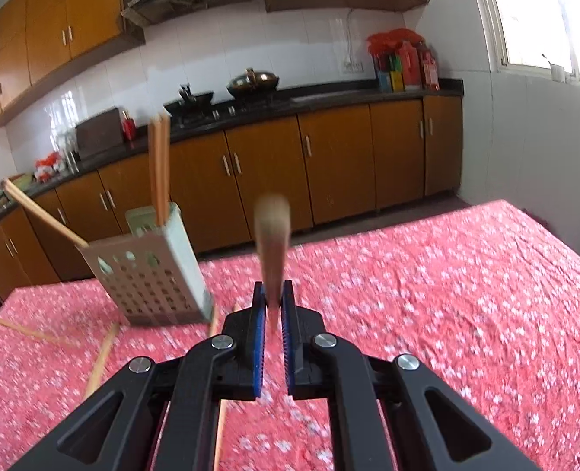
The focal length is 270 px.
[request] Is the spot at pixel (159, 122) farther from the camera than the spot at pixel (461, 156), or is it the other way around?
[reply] the spot at pixel (461, 156)
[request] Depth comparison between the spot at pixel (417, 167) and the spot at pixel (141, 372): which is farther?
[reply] the spot at pixel (417, 167)
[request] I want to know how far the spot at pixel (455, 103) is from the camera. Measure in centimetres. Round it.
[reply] 135 centimeters
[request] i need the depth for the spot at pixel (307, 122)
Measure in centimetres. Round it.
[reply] 128 centimeters
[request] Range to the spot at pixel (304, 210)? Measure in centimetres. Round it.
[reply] 153 centimeters
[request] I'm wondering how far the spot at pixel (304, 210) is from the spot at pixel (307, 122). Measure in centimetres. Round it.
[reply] 50 centimeters
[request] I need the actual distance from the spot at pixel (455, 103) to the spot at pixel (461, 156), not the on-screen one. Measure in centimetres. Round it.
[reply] 38 centimeters
